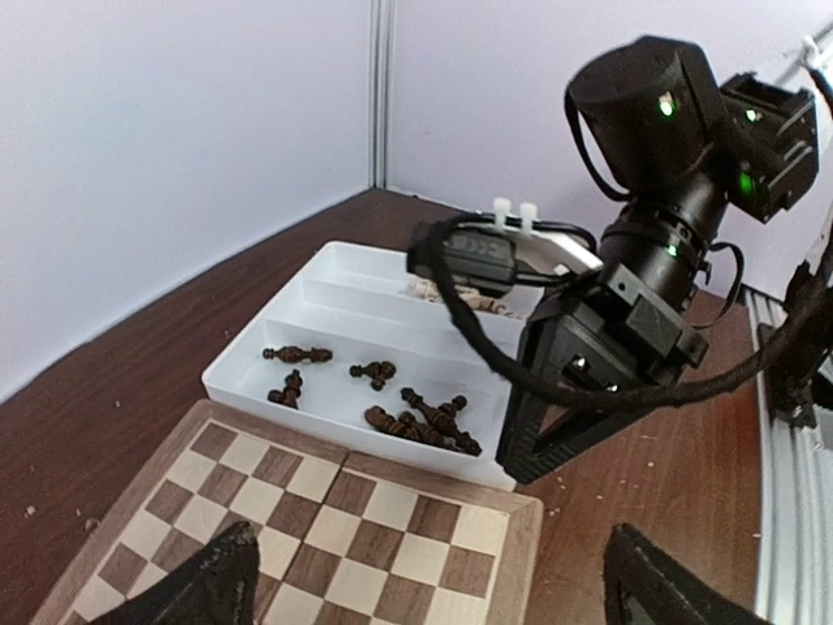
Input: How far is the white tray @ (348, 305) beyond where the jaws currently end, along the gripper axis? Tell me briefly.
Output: About 385 mm along the axis.
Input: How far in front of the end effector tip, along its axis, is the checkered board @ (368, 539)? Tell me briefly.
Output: 112 mm along the approach axis.
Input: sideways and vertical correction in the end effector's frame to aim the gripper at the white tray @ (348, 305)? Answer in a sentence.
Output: In the gripper frame, pointing the fingers straight at the white tray @ (348, 305) calls for a shift of 94 mm to the left and 91 mm down.
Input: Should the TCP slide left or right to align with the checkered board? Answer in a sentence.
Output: I'm going with left.
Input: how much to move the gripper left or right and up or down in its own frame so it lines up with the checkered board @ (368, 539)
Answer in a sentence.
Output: It's 40 mm to the left and 141 mm down in the gripper's frame.
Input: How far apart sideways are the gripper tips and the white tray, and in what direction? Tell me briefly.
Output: From here, 94 mm to the left.
